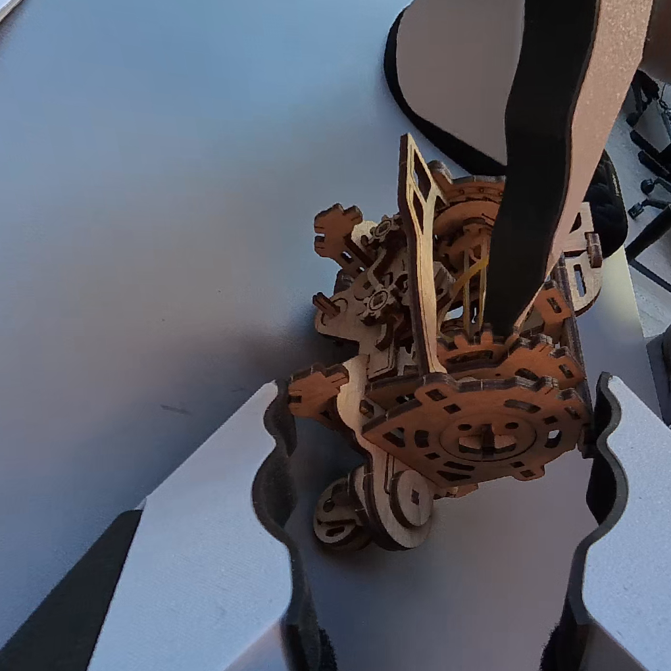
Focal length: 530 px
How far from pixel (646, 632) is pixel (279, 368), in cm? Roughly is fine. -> ~13 cm
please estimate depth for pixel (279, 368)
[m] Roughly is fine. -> ~0.17 m
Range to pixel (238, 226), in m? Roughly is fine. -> ~0.20 m
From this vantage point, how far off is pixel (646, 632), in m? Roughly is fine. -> ~0.06 m
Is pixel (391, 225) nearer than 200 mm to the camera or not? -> yes
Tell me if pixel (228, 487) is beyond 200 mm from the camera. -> no
